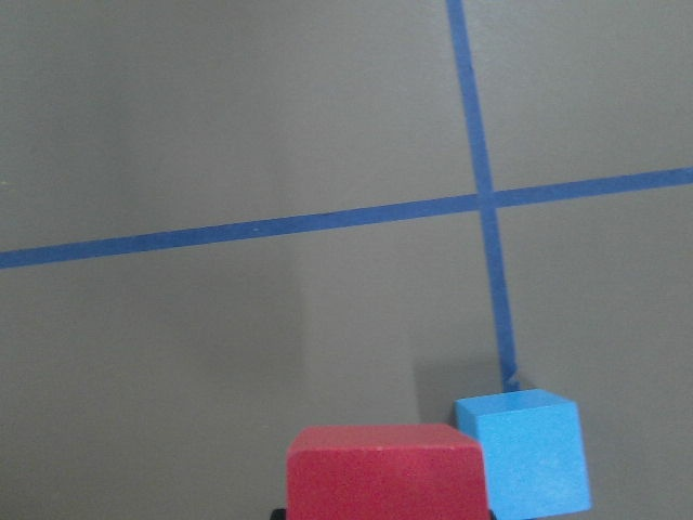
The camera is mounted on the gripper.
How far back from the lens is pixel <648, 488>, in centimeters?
27.8 centimeters
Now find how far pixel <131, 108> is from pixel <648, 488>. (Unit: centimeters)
37.1 centimeters
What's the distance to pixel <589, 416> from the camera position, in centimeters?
28.3 centimeters
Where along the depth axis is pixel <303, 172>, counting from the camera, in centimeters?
30.0 centimeters
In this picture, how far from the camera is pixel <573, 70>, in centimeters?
30.4 centimeters
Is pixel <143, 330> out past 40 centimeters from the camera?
no
